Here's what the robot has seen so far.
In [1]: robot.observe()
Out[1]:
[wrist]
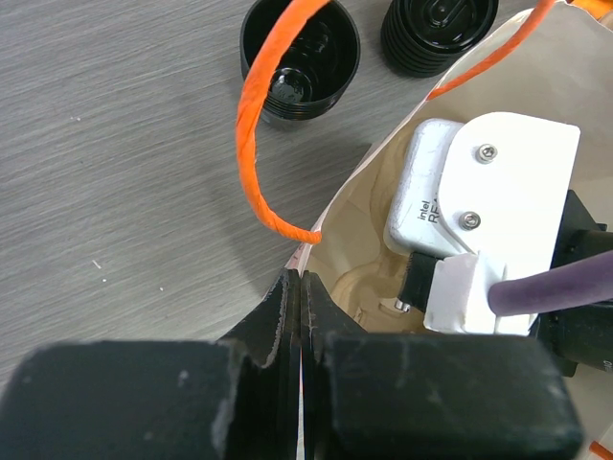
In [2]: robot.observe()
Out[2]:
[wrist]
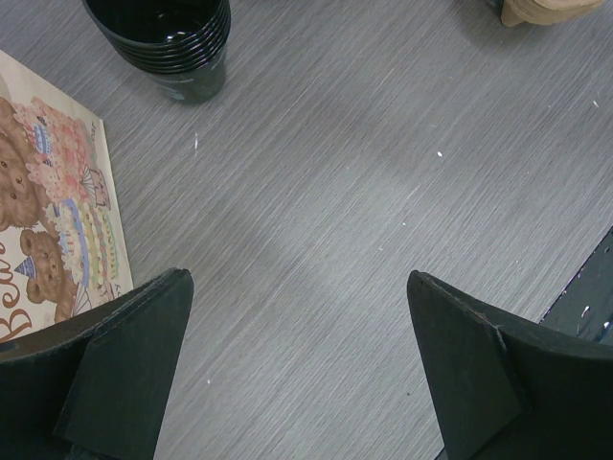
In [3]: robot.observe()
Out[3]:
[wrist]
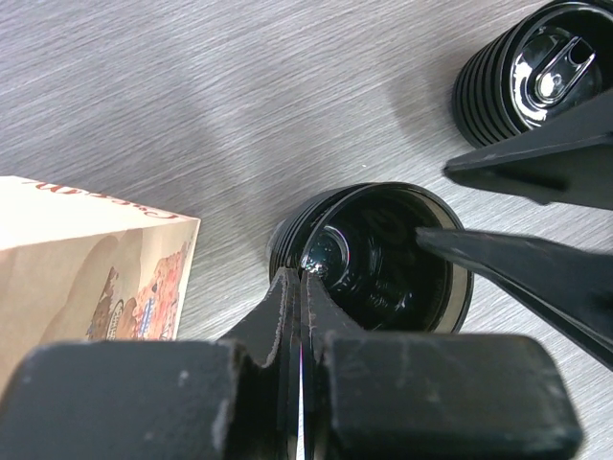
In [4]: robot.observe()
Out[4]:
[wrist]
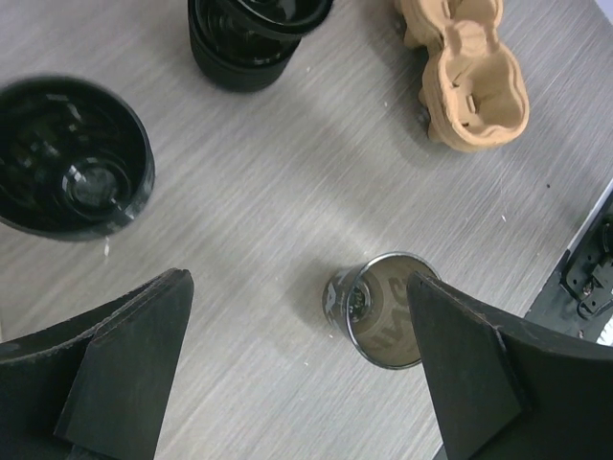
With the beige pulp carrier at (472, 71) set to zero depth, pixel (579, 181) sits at 3.5 in.
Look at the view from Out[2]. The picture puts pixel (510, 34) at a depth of 15.6 in.
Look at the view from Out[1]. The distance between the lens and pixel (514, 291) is 3.3 in.
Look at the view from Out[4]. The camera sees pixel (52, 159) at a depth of 9.9 in.
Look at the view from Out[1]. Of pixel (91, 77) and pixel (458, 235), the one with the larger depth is pixel (91, 77).
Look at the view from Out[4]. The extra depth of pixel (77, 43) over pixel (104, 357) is 9.2 in.
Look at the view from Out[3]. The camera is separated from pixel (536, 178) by 4.7 in.
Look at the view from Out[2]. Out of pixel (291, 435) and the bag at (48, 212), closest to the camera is the bag at (48, 212).
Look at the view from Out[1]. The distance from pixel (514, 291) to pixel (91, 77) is 16.6 in.
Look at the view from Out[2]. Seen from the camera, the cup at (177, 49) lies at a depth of 9.9 in.
